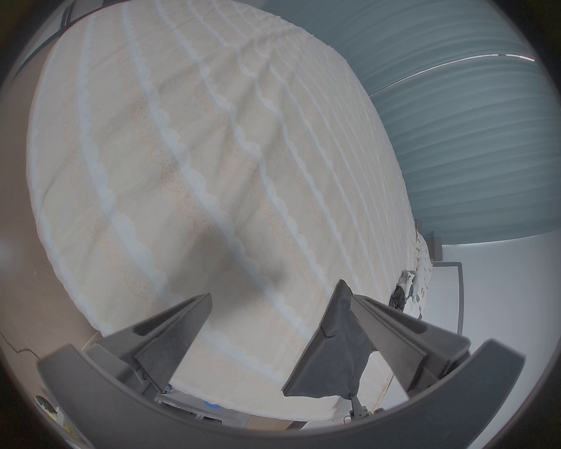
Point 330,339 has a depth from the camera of twenty-one centimetres.
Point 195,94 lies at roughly thirteen centimetres from the camera.
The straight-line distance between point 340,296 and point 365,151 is forty-four centimetres.
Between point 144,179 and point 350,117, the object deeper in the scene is point 350,117.
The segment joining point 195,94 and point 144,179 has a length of twelve centimetres.
